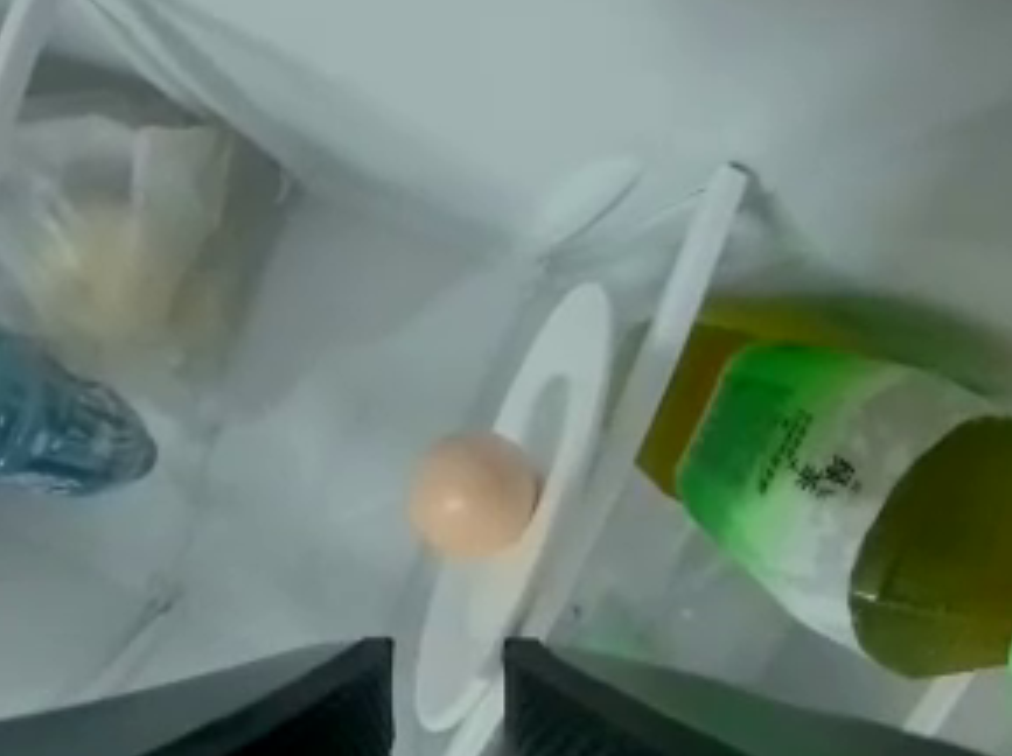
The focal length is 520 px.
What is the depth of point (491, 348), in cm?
40.7
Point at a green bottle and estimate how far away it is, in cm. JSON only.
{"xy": [894, 509], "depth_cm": 11.1}
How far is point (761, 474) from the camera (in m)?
0.159
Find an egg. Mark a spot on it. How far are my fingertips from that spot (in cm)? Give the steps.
Where the fingertips would meet: at (405, 647), depth ~ 10.7 cm
Egg: at (467, 495), depth ~ 15.6 cm
Ahead = object depth - fingertip depth = 15.6 - 10.7 = 4.9 cm
Right of the fingertips ~ 1.6 cm
Down from the fingertips ~ -2.4 cm
Total distance = sqrt(ahead**2 + right**2 + down**2) = sqrt(4.9**2 + 1.6**2 + (-2.4)**2) = 5.7 cm
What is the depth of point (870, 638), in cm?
11.7
